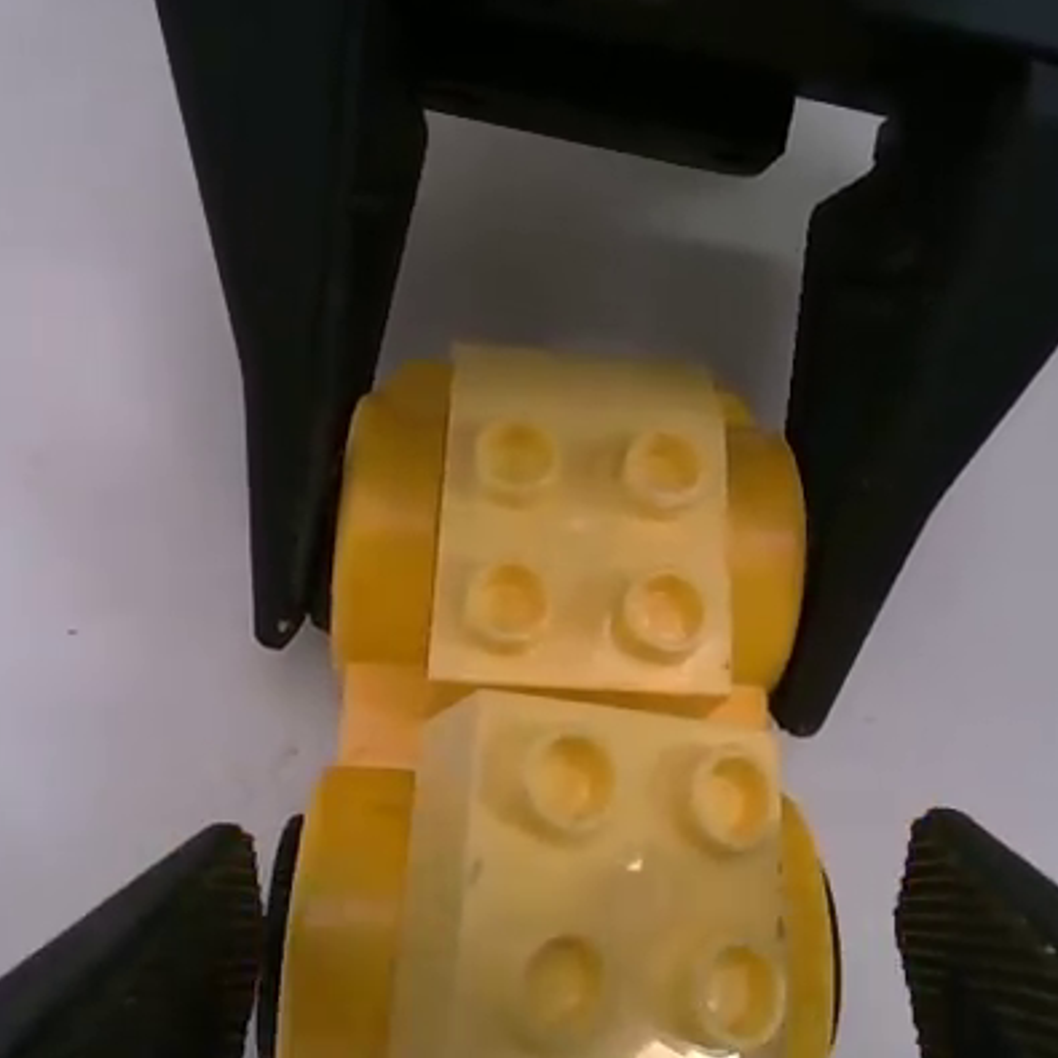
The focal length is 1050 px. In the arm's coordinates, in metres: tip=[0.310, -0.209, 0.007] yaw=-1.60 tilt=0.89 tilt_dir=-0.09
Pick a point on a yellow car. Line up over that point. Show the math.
Yellow car: pixel (644, 1024)
Where the gripper would land: (585, 877)
Gap right in the picture ≈ 0.005 m
Gap up in the picture ≈ -0.013 m
Picture right, in the arm's axes = (cos(yaw), sin(yaw)) = (cos(-1.60), sin(-1.60)) = (-0.029, -1.000)
Picture up, in the arm's axes = (-sin(yaw), cos(yaw)) = (1.000, -0.029)
Move = gap right × picture right + gap up × picture up = 0.005 × (-0.029, -1.000) + (-0.013) × (1.000, -0.029) = (-0.013, -0.005) m
Target = tip + move = (0.310, -0.209) + (-0.013, -0.005) = (0.297, -0.214) m
Distance to move = √((-0.013)² + (-0.005)²) = 0.014 m
Lined up before moving (within 0.02 m)? 0.014 < 0.02, so yes
